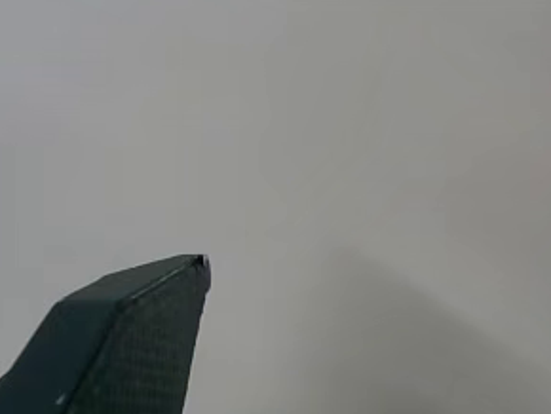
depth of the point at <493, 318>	6 inches
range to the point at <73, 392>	3 inches
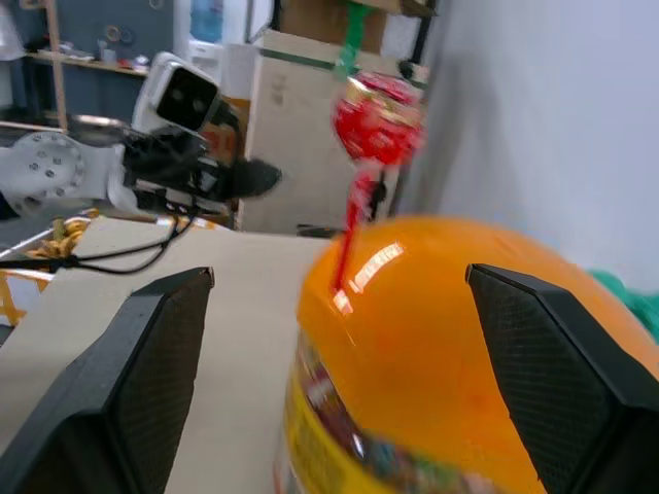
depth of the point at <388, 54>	45 inches
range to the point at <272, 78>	39 inches
